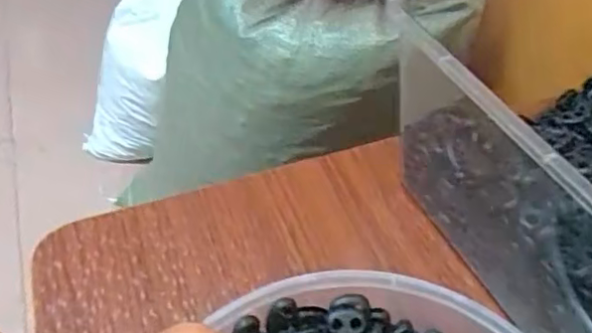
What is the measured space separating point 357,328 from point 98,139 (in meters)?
0.883

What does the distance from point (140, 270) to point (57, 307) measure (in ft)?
0.158

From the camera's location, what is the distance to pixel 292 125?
684 millimetres

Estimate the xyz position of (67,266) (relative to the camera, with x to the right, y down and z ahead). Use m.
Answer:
(-0.137, 0.058, 0.379)

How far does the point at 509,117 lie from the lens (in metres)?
0.267

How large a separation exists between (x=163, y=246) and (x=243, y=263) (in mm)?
52

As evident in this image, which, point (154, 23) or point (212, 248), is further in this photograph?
point (154, 23)

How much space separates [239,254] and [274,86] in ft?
0.952

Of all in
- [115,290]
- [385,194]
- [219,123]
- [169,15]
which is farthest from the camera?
[169,15]

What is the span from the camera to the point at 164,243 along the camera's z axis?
15.47 inches

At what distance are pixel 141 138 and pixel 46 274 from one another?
71.2 centimetres

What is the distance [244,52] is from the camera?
636 mm

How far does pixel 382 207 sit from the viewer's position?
41.8 cm

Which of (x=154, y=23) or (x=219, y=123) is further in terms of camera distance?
(x=154, y=23)

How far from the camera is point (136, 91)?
3.280 ft

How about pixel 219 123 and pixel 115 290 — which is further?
pixel 219 123

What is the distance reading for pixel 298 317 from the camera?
32.8cm

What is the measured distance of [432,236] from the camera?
40.6 centimetres

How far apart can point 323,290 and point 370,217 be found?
9.5 cm

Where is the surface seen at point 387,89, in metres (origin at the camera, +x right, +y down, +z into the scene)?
(0.100, -0.083, 0.634)

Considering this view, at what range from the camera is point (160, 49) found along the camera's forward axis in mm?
1054

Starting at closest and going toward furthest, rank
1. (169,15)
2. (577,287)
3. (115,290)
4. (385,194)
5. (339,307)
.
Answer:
1. (577,287)
2. (339,307)
3. (115,290)
4. (385,194)
5. (169,15)

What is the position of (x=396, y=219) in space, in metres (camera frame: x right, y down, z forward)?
(0.070, 0.035, 0.413)
